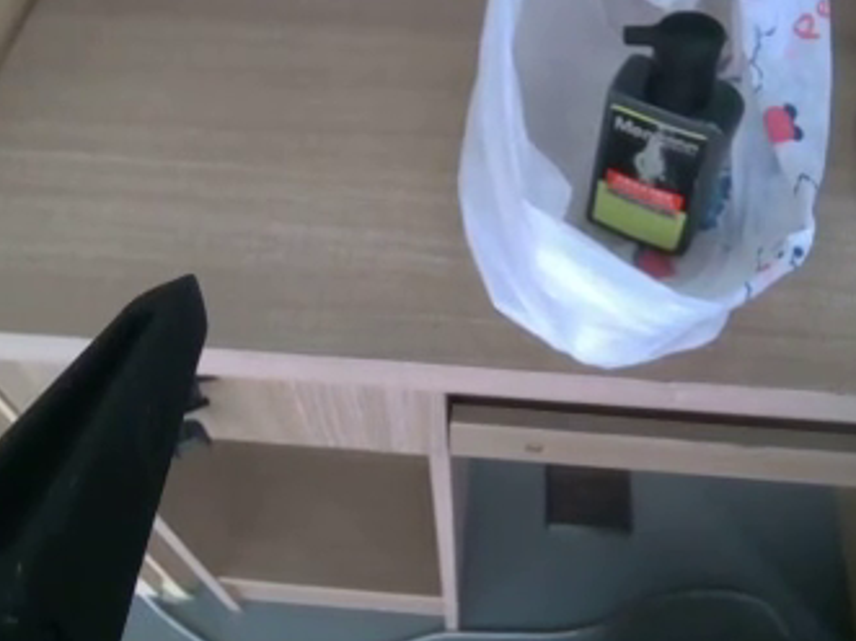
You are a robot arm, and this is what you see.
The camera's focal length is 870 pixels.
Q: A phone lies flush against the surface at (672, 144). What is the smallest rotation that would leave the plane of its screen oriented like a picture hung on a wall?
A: 2 degrees.
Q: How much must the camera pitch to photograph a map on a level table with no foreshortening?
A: 34 degrees.
